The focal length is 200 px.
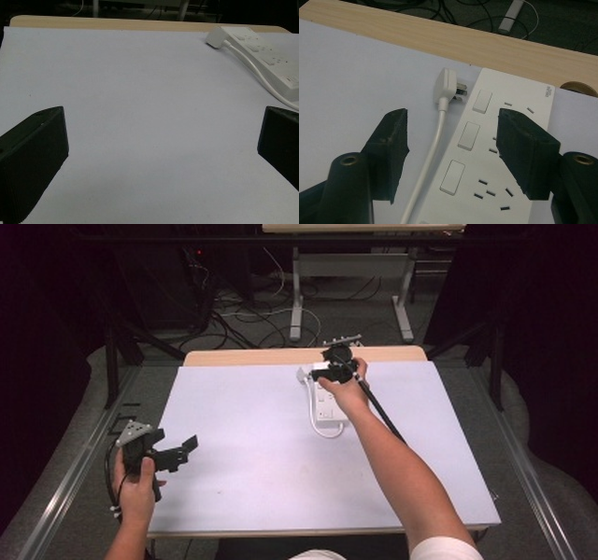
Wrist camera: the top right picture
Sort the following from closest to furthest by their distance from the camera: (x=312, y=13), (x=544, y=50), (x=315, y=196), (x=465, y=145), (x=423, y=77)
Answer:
(x=315, y=196), (x=465, y=145), (x=423, y=77), (x=544, y=50), (x=312, y=13)

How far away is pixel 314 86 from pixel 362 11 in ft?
0.69

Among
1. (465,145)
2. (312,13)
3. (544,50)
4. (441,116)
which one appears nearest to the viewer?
(465,145)

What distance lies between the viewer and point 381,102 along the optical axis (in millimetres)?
260

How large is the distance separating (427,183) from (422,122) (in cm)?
7.2

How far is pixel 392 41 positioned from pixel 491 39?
0.17 metres

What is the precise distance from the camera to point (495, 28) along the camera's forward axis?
126.8 centimetres

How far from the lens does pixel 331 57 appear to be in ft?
1.00

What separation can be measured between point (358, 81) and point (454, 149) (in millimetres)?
174

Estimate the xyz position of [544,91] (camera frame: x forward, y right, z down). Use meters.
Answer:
(0.232, 0.105, -0.023)

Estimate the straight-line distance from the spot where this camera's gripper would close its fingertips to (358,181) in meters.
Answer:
0.06

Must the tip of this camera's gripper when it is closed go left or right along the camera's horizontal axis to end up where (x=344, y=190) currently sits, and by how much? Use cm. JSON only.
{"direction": "left", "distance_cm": 2.8}

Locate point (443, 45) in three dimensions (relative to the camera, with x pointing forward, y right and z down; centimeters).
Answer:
(33.9, -0.9, -11.1)

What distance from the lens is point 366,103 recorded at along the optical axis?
25.9 cm

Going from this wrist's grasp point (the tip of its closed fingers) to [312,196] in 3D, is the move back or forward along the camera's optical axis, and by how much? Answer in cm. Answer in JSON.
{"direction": "back", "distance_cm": 5.3}

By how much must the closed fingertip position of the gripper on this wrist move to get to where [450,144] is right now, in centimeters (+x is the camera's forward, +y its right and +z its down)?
(9.1, 0.1, 2.6)

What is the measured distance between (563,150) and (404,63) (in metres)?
0.23

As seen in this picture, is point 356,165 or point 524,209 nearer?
point 356,165

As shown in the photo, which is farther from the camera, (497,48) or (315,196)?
(497,48)

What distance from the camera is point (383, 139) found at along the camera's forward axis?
7.1 cm

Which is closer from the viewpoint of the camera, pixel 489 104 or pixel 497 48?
pixel 489 104

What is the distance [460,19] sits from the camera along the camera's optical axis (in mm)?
1331

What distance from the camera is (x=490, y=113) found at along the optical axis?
0.22 meters

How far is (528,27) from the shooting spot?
1.25 m

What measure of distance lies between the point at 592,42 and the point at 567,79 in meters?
1.13

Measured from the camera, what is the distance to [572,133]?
0.758 feet

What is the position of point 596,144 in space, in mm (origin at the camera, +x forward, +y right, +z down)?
(224, 155, 34)
